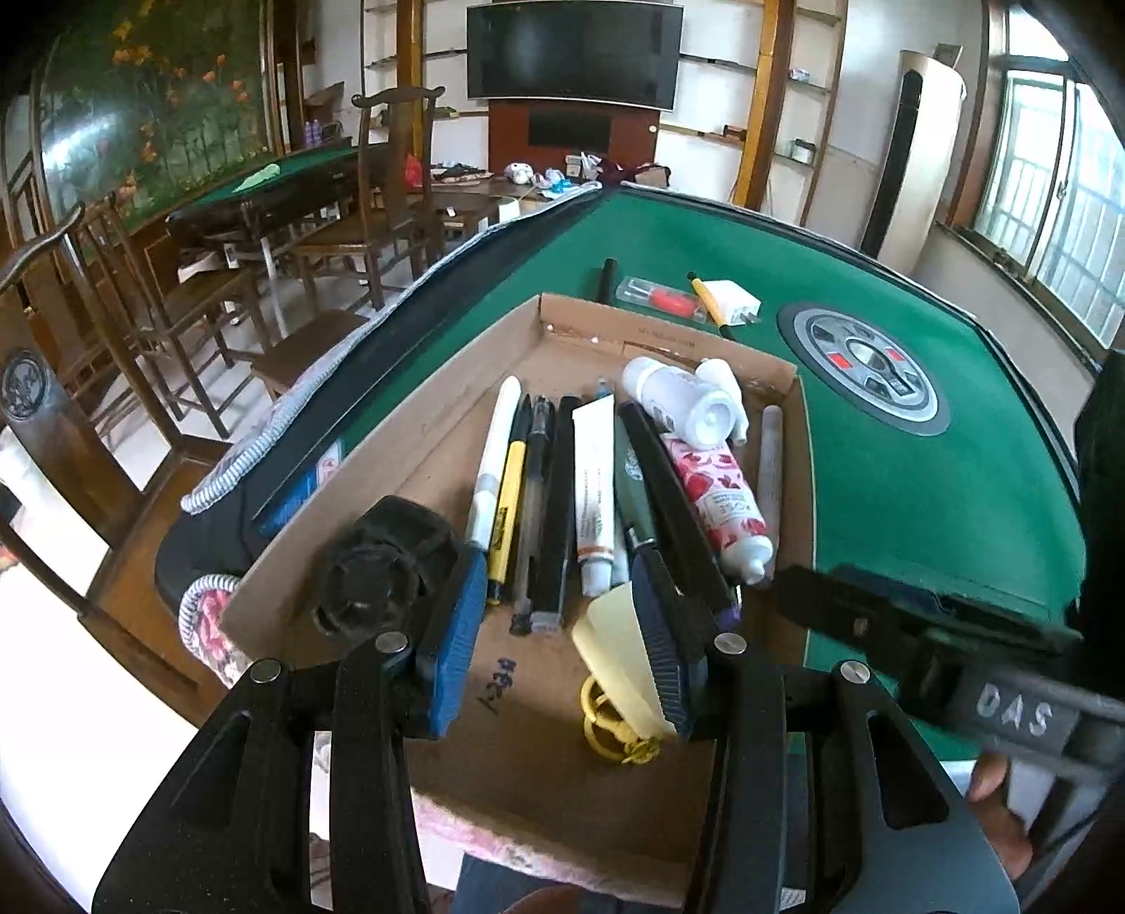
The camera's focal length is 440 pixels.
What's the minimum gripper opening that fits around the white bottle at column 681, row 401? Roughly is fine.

0.03 metres.

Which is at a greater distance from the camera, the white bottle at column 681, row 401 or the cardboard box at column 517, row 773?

The white bottle.

